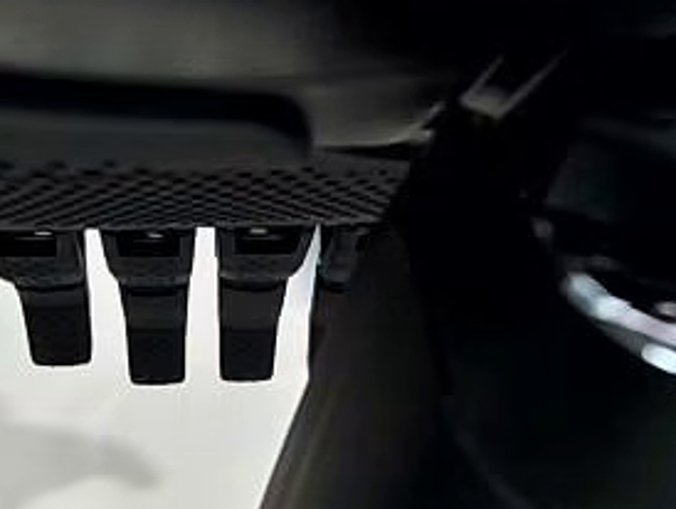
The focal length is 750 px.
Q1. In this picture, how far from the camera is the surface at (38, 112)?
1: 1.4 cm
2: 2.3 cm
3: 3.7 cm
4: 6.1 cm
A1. 4

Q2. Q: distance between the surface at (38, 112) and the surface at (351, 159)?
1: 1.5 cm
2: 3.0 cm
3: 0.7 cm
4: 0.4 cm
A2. 2

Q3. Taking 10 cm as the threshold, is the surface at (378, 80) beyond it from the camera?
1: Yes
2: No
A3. 2

